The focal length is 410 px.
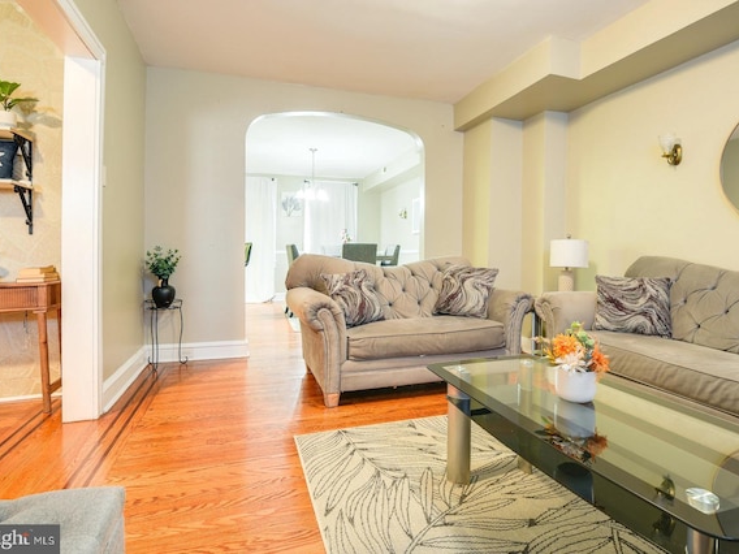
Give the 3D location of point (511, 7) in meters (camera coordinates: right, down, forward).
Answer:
(0.95, -1.80, 2.67)

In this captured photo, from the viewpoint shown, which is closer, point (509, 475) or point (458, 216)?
point (509, 475)

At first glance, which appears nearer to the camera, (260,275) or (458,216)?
(458,216)

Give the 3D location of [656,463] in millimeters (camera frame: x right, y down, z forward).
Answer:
(745, 484, 1027)

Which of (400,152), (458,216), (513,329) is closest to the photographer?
(513,329)

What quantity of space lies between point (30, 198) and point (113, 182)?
48 centimetres

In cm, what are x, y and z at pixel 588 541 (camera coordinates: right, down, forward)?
(71, 86, 129)

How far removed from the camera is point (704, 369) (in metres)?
1.78

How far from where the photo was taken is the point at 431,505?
1.50 metres

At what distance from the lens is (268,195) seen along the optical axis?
8171mm

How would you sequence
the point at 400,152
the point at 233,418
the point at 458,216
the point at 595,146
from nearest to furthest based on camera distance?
the point at 233,418
the point at 595,146
the point at 458,216
the point at 400,152

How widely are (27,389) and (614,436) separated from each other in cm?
329

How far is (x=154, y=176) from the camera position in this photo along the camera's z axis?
3.62 meters

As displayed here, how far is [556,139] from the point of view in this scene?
383 cm

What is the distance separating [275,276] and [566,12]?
22.0 ft

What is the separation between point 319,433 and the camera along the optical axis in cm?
215

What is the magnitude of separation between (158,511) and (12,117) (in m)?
2.36

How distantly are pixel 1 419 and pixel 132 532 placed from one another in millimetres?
1581

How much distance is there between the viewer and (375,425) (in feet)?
7.37

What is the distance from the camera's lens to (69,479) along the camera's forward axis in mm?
1744

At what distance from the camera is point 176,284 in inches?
145

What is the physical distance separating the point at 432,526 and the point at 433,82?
3687 mm

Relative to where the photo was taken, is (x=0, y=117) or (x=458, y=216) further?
(x=458, y=216)
